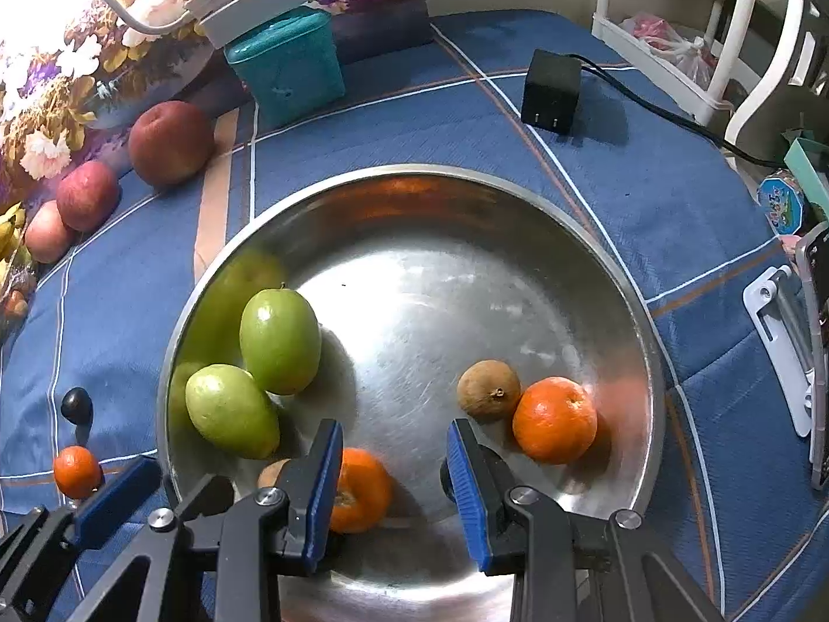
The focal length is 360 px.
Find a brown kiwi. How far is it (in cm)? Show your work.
Pixel: (487, 389)
Opposite edges: (457, 397), (520, 383)
Apparent span = √((520 − 457)² + (397 − 383)²) = 65 px
Actual span ≈ 2.6 cm
Distance from the camera = focal length × actual span / apparent span = 360 × 2.6 / 65 = 14.4 cm
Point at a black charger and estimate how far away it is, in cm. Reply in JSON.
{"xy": [550, 91], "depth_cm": 17.1}
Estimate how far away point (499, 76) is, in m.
0.229
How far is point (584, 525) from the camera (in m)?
0.067
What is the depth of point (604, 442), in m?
0.130
